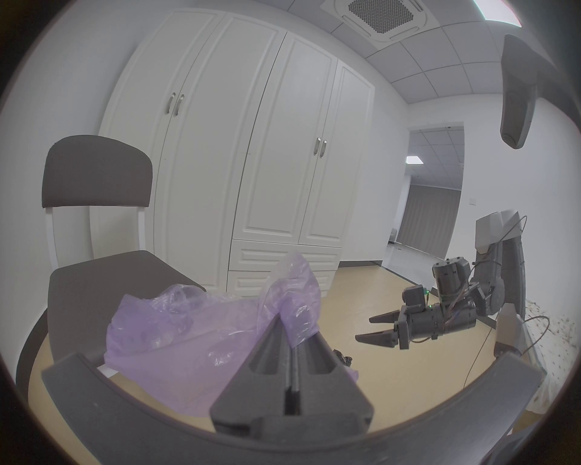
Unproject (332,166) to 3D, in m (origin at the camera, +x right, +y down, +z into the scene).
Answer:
(0.265, -0.421, 0.921)

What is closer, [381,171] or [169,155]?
[169,155]

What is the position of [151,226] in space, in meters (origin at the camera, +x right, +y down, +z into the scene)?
(-0.666, -0.031, 0.601)

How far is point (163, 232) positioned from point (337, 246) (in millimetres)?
1076

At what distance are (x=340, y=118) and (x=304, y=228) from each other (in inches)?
29.99

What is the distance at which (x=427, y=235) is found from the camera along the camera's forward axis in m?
4.964

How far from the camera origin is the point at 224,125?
0.619 m

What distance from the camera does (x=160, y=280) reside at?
332 millimetres

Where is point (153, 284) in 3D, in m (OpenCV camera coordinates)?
(-0.344, 0.129, 0.305)

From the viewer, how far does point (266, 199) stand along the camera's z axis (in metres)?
0.812

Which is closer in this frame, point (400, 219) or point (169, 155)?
point (169, 155)

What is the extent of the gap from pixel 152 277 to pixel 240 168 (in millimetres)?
597

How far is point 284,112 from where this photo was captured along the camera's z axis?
0.708 metres

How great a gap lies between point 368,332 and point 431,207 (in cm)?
675.2

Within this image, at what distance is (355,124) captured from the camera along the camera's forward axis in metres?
0.906

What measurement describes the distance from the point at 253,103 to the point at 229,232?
672mm

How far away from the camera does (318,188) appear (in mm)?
924

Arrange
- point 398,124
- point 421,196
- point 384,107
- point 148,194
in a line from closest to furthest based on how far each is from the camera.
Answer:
1. point 148,194
2. point 384,107
3. point 398,124
4. point 421,196

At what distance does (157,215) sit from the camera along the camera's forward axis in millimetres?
602

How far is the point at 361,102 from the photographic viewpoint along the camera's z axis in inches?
34.30

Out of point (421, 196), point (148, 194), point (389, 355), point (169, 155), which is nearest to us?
point (148, 194)

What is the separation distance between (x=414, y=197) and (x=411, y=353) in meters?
6.637
